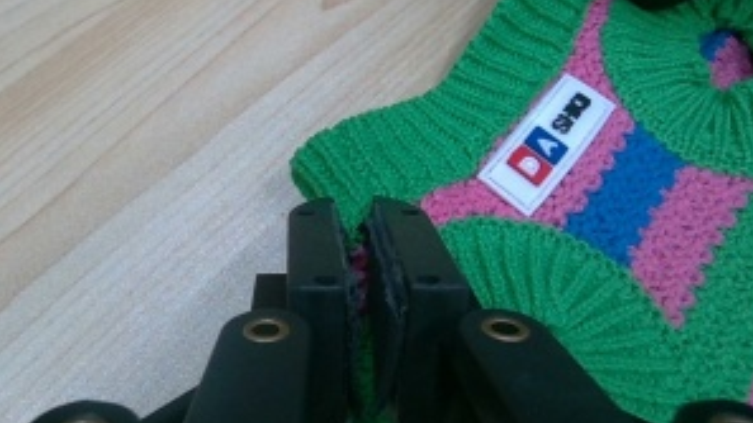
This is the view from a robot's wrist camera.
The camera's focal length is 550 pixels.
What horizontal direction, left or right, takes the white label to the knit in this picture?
right
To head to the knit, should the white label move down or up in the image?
down
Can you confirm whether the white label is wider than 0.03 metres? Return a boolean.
false
